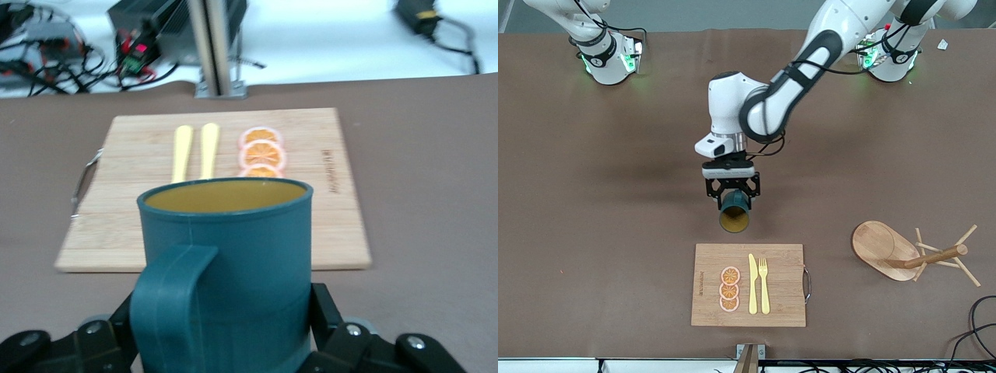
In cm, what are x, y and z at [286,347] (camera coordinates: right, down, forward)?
(1.4, 6.5, 12.3)

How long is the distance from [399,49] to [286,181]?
21.64 inches

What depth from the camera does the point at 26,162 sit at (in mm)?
430

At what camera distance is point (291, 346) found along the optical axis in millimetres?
125

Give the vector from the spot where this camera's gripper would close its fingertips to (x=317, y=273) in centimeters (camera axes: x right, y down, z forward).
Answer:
(7.8, 2.5, 14.7)

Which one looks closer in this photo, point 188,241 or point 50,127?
point 188,241

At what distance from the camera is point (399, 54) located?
55.6 centimetres

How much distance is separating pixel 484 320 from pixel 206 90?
1.495ft

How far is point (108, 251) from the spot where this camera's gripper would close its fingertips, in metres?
0.213

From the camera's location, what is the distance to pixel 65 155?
43.2 centimetres

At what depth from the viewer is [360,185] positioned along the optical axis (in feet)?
1.227

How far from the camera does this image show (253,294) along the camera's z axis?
10.8cm

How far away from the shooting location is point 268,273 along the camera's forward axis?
11.0 cm

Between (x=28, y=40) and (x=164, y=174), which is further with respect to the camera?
(x=28, y=40)

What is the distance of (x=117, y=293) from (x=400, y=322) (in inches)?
11.06

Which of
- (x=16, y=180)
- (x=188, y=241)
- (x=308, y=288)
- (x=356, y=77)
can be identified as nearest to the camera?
(x=188, y=241)

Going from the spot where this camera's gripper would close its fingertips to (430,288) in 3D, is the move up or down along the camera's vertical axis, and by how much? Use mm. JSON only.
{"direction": "down", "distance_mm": 36}

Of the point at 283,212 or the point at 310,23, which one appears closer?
the point at 283,212

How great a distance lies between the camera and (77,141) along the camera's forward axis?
450mm

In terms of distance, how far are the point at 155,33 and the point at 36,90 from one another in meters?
0.239

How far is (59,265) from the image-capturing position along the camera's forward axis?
0.316 m

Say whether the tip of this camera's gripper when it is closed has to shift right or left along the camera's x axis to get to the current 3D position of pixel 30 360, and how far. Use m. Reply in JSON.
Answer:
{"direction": "left", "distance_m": 0.058}

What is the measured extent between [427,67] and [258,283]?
0.572 metres

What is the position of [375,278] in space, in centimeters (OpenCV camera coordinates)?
(12.6, 9.0, 30.5)

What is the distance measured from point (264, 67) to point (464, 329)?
48.1cm

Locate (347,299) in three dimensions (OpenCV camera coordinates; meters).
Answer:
(0.094, 0.108, 0.295)

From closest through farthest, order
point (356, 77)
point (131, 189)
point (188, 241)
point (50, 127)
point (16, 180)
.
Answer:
point (188, 241) < point (131, 189) < point (16, 180) < point (50, 127) < point (356, 77)
